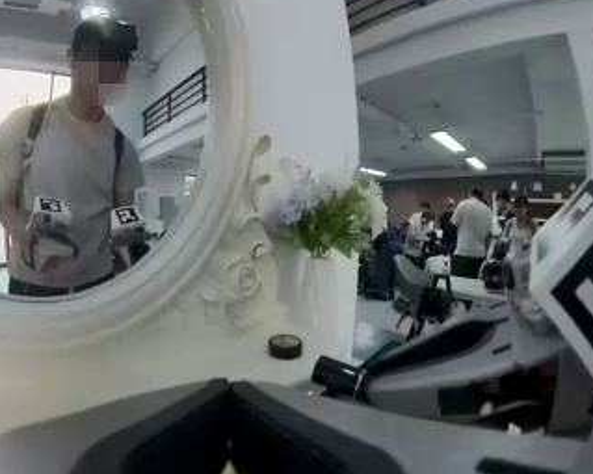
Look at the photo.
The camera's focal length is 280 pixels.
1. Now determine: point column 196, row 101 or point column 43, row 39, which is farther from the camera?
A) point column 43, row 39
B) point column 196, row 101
B) point column 196, row 101
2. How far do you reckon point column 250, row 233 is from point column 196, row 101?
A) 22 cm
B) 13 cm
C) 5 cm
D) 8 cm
A) 22 cm
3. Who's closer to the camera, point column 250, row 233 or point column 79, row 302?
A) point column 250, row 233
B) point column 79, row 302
B) point column 79, row 302
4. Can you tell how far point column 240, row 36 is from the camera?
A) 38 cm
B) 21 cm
A) 38 cm
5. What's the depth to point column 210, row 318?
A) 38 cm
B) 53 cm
A) 38 cm
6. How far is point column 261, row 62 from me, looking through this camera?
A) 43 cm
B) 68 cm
A) 43 cm
